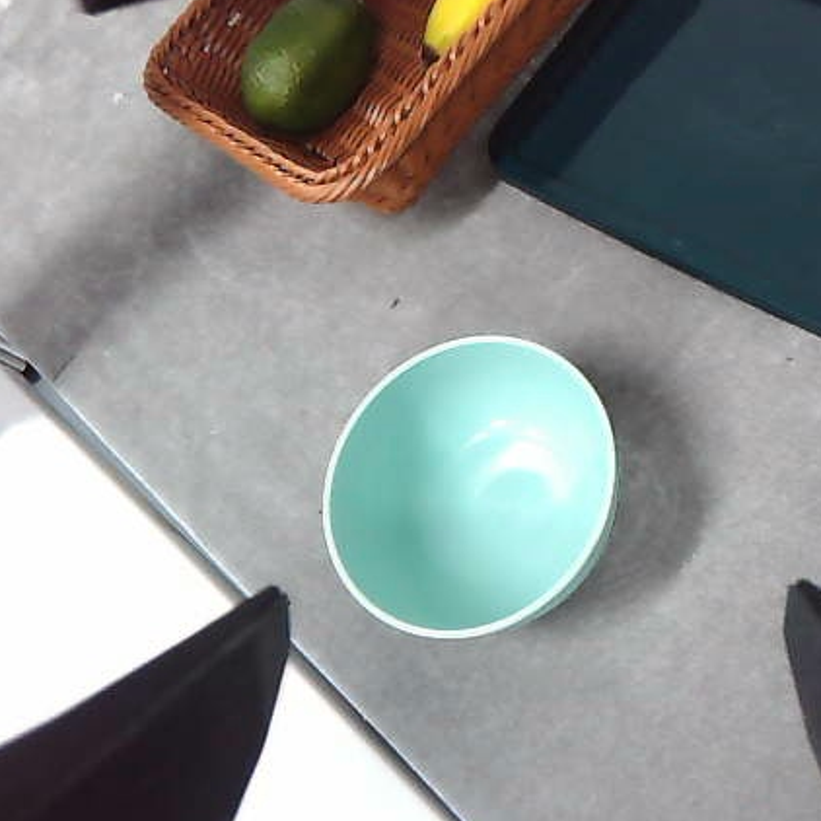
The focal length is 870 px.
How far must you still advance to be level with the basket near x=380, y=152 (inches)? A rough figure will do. approx. 12 inches
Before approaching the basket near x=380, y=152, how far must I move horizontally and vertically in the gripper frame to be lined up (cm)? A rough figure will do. left: 7 centimeters, then up: 3 centimeters
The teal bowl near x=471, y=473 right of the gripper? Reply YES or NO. NO
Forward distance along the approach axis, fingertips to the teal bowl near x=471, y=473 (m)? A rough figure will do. approx. 0.25 meters
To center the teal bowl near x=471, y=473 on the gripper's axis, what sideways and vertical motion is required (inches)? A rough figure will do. left: 1 inch, then down: 4 inches
